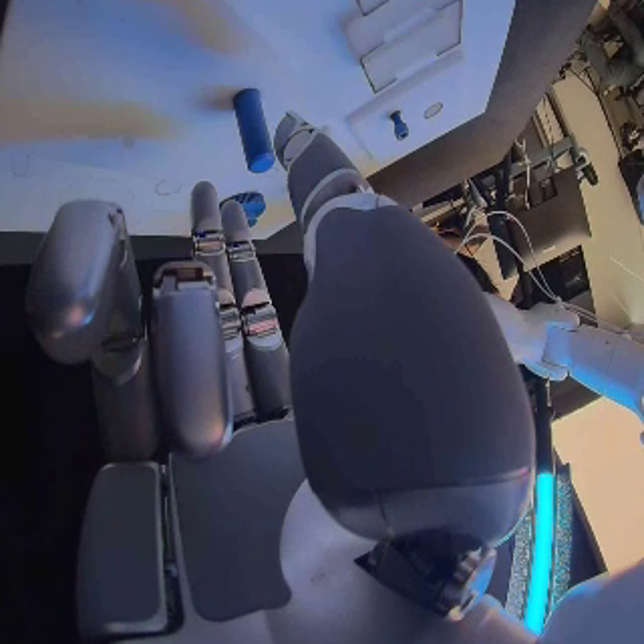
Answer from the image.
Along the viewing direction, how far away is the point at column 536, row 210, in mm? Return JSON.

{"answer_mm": 1173}

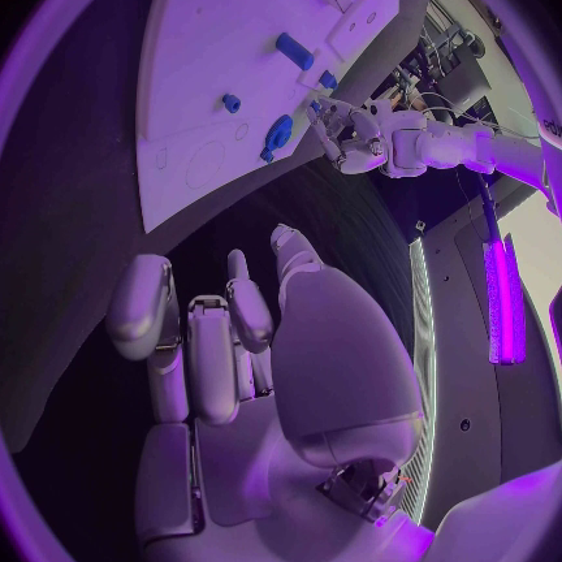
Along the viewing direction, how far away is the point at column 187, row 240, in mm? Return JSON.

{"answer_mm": 323}

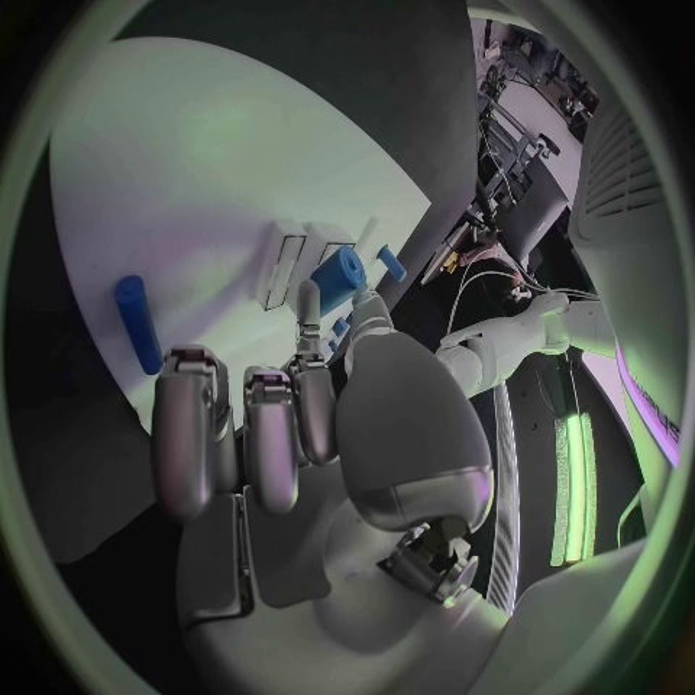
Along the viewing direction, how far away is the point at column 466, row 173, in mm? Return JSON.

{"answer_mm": 291}

